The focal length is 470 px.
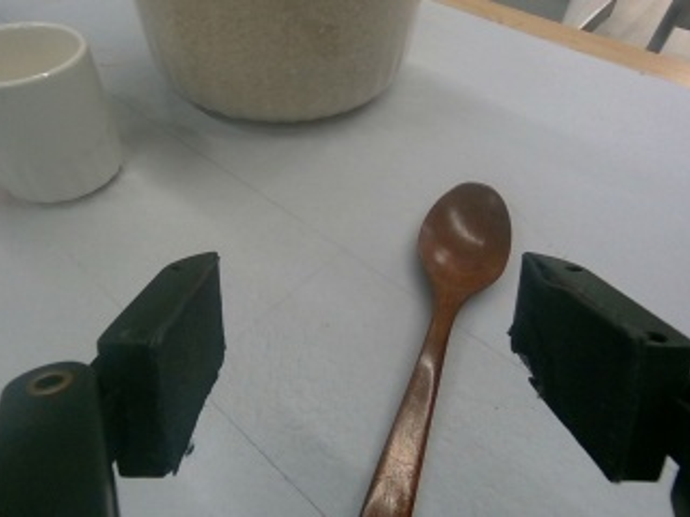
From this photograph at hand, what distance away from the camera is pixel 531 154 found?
0.289 metres

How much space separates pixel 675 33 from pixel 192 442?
2.374m

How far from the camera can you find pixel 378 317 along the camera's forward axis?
204 millimetres

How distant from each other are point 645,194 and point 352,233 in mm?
171

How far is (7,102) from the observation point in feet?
0.620

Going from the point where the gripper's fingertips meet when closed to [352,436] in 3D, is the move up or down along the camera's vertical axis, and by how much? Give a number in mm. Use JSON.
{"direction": "down", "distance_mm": 58}

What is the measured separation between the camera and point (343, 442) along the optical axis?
0.168 m

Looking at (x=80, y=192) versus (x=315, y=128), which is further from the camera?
(x=315, y=128)

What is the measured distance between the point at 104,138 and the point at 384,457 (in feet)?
0.657

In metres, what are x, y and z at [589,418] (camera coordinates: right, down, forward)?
(0.040, 0.027, 0.079)

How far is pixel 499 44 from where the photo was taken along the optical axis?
1.268 ft

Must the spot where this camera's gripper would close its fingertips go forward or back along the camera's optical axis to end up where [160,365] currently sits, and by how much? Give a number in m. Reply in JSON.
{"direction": "back", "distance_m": 0.044}

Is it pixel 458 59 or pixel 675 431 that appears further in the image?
pixel 458 59

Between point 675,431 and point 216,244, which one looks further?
point 216,244

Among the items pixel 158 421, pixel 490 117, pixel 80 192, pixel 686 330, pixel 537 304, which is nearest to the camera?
pixel 158 421

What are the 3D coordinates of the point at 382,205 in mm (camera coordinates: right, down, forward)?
(20, -28, 251)

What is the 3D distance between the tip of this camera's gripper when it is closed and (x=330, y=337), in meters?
0.088

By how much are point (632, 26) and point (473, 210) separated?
2.438 meters

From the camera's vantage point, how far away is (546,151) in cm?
29.1

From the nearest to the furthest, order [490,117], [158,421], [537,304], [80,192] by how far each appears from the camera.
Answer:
[158,421] → [537,304] → [80,192] → [490,117]

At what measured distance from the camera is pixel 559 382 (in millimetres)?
85

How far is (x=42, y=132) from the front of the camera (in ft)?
0.668

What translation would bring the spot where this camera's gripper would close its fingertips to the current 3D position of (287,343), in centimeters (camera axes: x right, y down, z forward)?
(-2.8, 2.9, 8.0)

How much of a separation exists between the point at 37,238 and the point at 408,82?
0.835 ft

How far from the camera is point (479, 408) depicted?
180mm

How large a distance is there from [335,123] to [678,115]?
0.235 meters

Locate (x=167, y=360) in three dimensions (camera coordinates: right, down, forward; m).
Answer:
(-0.027, 0.016, 0.071)
